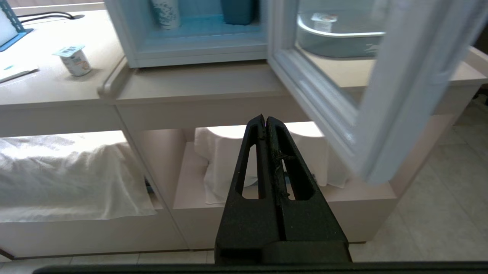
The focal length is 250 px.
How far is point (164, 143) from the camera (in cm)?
84.4
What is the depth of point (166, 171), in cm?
85.6
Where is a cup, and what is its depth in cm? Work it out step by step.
Location: (74, 60)
Edge pixels: (67, 45), (76, 76)
Span in pixels = sqrt((76 - 67)**2 + (76 - 45)**2) = 32 px
True span ~ 7.5 cm
Distance from the camera = focal length * true span / span in pixels = 250 * 7.5 / 32 = 58.6 cm
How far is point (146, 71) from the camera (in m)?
0.621
